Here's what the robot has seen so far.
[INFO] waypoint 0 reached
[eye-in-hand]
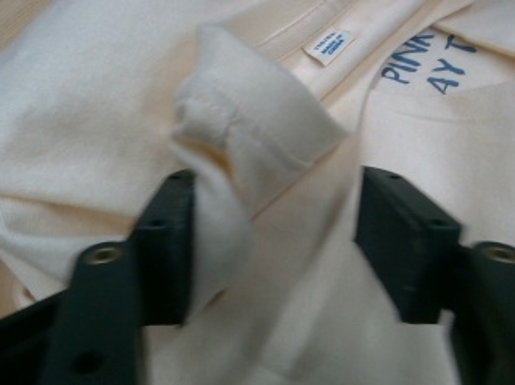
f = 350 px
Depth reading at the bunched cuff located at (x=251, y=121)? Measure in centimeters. 10
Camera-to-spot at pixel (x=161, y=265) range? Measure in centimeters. 7
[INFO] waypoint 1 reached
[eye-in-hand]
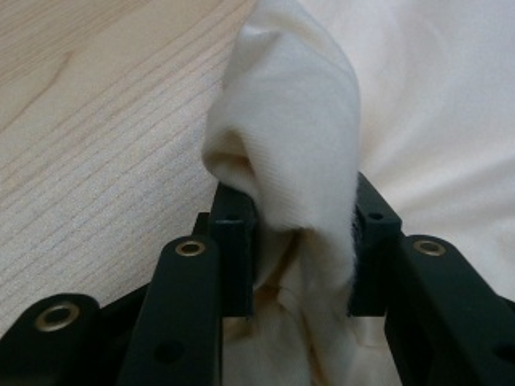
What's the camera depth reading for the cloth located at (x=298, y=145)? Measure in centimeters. 8
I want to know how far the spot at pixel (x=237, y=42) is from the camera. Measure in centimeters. 13
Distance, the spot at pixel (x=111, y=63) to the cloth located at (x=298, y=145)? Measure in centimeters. 9
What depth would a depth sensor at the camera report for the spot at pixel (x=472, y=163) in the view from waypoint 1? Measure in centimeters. 13
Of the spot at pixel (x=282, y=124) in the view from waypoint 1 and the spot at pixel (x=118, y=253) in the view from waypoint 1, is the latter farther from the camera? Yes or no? Yes
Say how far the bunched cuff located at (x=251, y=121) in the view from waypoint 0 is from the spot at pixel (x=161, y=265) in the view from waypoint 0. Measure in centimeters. 5
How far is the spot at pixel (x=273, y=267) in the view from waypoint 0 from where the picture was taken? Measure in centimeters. 10
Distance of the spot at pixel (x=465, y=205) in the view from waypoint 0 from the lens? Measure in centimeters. 10
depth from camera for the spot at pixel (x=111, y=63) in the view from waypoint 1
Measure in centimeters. 13
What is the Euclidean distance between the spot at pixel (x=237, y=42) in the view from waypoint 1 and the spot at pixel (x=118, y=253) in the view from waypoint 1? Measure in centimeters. 9
